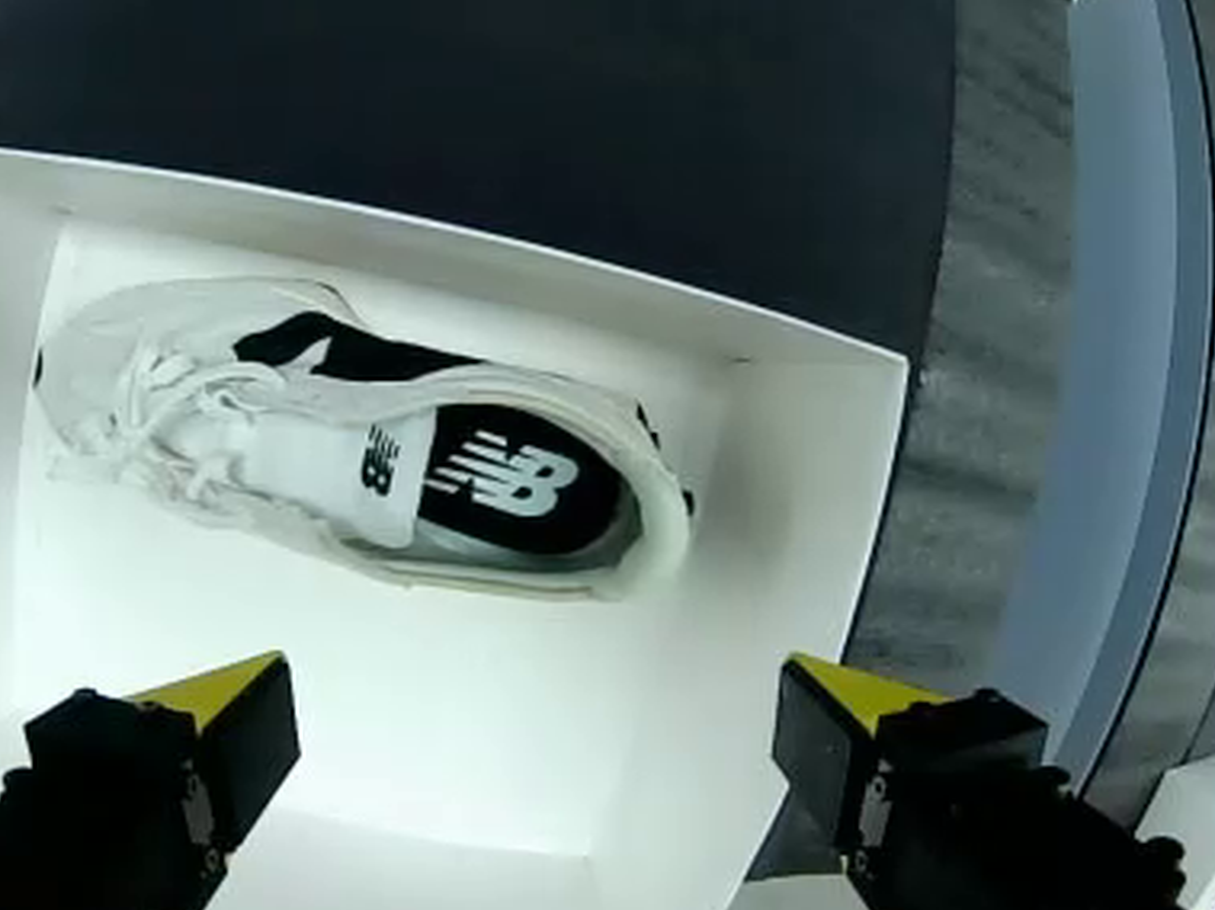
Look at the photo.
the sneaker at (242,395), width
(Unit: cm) Maybe 8.3 centimetres.
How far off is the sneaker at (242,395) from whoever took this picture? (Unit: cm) Looks like 22.5 centimetres.
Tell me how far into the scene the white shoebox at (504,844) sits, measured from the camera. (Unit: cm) I'd say 33.1 centimetres.
